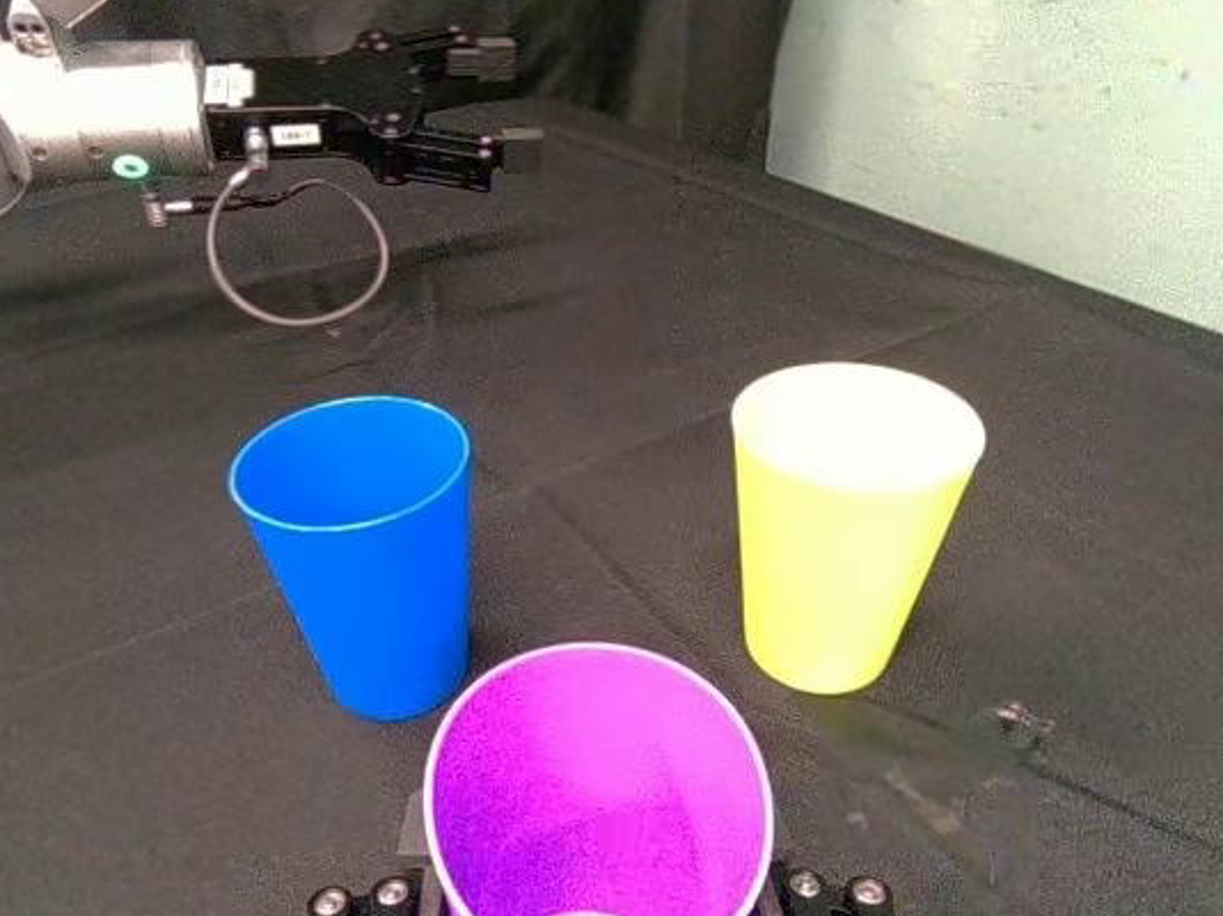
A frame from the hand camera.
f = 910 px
**Distance of the purple cup seen at (598,823) from the lens? Round it.**
approx. 7 inches

**Distance of the lime-green cup seen at (850,525) from the lens? Round it.**
approx. 9 inches

**Distance of the blue cup seen at (360,557) from the lens? Round it.**
approx. 9 inches

**Teleop here, how wide is the lime-green cup seen at (850,525) so I can set the jaws? Round it.**
approx. 2 inches

**What length does the lime-green cup seen at (850,525) have? Round it.**
approx. 4 inches

